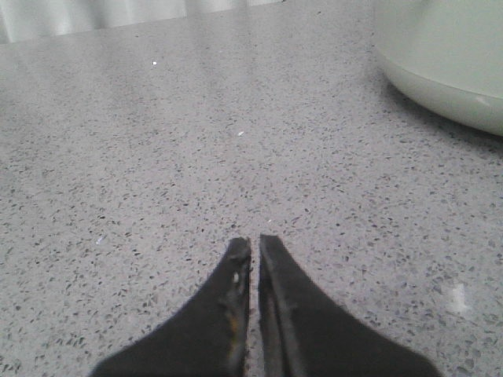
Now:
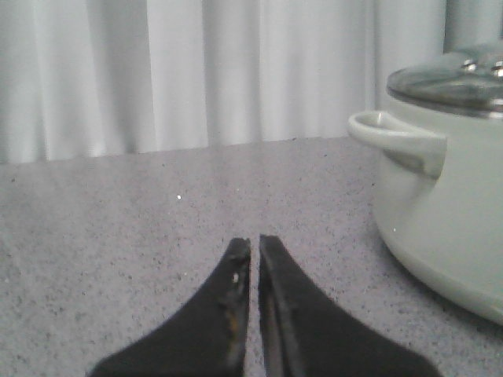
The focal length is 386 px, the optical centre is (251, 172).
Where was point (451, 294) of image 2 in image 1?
[462, 113]
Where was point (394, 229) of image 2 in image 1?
[399, 50]
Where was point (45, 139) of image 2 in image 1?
[3, 18]
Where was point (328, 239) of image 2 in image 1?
[322, 86]
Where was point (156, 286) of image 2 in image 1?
[131, 142]
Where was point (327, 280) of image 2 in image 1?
[320, 121]
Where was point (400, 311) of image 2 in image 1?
[402, 141]
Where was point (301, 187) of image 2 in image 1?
[292, 43]
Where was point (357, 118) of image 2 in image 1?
out of view
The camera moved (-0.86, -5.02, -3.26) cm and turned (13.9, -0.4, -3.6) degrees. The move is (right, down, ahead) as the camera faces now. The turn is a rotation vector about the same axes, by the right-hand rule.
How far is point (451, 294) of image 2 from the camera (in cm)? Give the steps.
Same point in image 1: (462, 113)
Lens distortion: small
Without the rotation = (462, 113) rotated by (-13.9, 0.4, 3.6) degrees = (465, 221)
Parallax in y = 221 - 294 = -73 px
Pixels from centre = 221 - 172 = 49 px
Depth = (focal length * move down - pixels from centre * move ahead) / parallax = (386 * (-5.02) - 49 * (-3.26)) / (-73) = (-1937.72 - (-159.74)) / (-73) = -1777.98 / (-73) = 24.4 cm
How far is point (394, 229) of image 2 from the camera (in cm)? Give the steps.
Same point in image 1: (399, 50)
Lens distortion: small
Without the rotation = (399, 50) rotated by (-13.9, 0.4, 3.6) degrees = (400, 156)
Parallax in y = 156 - 229 = -73 px
Pixels from centre = 156 - 172 = -16 px
Depth = (focal length * move down - pixels from centre * move ahead) / parallax = (386 * (-5.02) - (-16) * (-3.26)) / (-73) = (-1937.72 - 52.16) / (-73) = -1989.88 / (-73) = 27.3 cm
